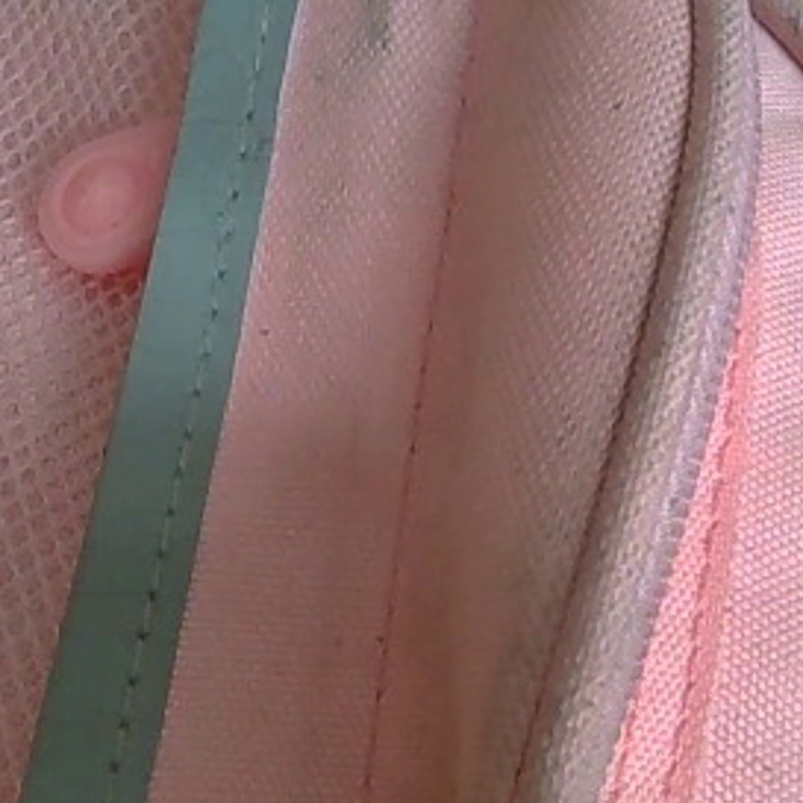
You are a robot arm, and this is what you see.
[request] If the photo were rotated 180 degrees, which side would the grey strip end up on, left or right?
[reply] Right
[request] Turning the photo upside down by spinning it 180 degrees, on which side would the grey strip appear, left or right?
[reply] Right
